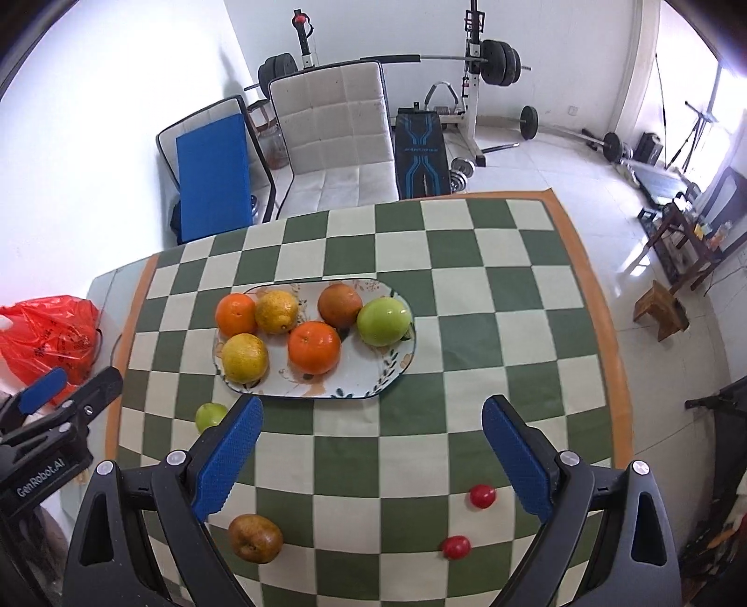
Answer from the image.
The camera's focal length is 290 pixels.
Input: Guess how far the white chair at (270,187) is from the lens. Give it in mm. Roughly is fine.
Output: approx. 1009 millimetres
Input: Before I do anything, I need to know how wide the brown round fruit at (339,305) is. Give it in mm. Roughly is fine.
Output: approx. 48 millimetres
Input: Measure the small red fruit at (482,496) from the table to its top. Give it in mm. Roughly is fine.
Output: approx. 22 millimetres
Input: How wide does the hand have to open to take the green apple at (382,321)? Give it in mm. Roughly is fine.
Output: approx. 59 millimetres
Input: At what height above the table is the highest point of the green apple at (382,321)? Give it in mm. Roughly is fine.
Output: approx. 54 millimetres
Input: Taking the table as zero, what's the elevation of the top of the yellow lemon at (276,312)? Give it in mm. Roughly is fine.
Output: approx. 62 millimetres
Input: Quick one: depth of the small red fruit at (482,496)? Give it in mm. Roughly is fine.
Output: approx. 250 millimetres
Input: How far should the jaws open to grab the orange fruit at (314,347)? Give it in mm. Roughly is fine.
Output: approx. 60 millimetres
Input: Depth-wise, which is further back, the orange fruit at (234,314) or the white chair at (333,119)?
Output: the white chair
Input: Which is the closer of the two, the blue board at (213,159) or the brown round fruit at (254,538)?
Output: the brown round fruit
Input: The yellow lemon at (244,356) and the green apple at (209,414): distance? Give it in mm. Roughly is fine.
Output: approx. 90 millimetres
